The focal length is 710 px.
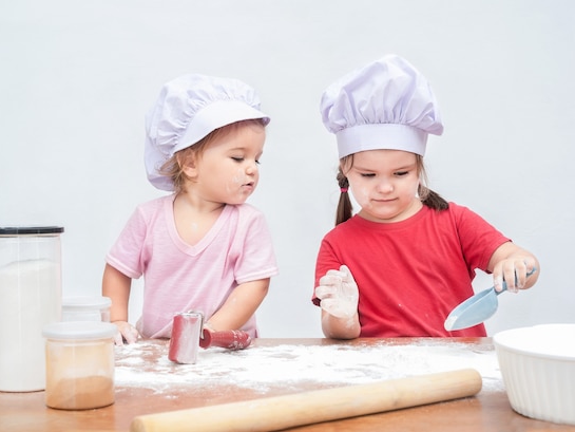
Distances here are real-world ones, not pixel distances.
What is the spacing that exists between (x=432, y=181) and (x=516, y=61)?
0.46m

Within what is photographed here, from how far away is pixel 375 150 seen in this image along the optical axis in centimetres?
136

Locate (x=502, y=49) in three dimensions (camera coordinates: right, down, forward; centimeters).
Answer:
(69, -53, 227)

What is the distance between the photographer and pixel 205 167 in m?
1.39

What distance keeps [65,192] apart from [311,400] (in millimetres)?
1778

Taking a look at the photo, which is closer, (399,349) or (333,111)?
(399,349)

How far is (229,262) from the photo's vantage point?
141cm

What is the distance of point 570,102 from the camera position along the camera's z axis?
2.25 meters

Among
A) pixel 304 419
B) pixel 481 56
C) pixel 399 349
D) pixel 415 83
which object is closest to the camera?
pixel 304 419

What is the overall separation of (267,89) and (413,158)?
3.36ft

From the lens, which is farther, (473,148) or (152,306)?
(473,148)

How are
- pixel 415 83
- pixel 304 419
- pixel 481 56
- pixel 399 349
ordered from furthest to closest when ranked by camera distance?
pixel 481 56 → pixel 415 83 → pixel 399 349 → pixel 304 419

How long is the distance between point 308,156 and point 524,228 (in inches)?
28.9

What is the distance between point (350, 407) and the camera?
0.70 metres

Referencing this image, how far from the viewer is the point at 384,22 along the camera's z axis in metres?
2.29

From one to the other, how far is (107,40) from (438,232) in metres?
1.36

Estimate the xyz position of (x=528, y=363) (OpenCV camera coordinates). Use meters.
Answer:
(0.23, 0.14, 0.70)

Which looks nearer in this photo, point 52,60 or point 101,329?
point 101,329

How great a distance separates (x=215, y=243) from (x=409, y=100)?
464 millimetres

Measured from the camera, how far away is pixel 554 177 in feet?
7.48

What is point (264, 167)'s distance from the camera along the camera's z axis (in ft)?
7.60

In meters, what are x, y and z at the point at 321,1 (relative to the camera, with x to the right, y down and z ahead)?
(0.11, -0.69, 2.29)

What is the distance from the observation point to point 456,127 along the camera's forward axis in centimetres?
229
